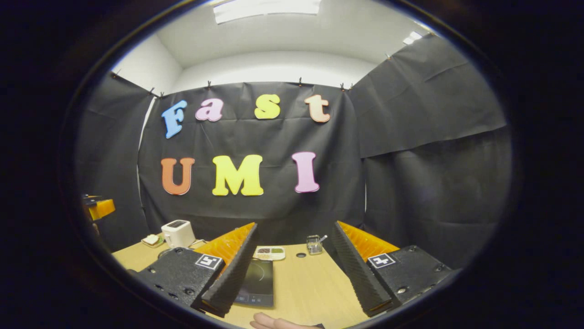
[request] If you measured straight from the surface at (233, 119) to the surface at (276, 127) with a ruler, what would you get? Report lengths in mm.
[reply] Best guess: 363 millimetres.
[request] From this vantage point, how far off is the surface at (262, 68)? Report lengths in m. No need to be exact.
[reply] 1.19 metres, roughly.
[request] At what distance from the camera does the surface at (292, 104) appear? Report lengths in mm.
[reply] About 1164 millimetres from the camera.
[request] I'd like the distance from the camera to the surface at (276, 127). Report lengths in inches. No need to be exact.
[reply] I'd estimate 43 inches.
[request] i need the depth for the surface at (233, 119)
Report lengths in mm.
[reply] I'd estimate 1043 millimetres.
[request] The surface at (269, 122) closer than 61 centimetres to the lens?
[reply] no
